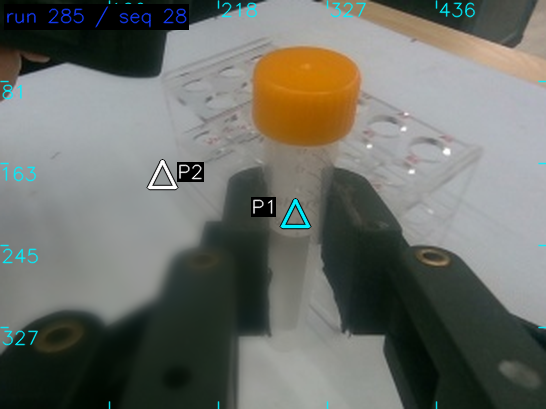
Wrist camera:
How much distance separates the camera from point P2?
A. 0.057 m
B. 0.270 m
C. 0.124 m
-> B.
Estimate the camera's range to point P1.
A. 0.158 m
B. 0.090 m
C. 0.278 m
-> B.
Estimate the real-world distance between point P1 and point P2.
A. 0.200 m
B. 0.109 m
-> A.
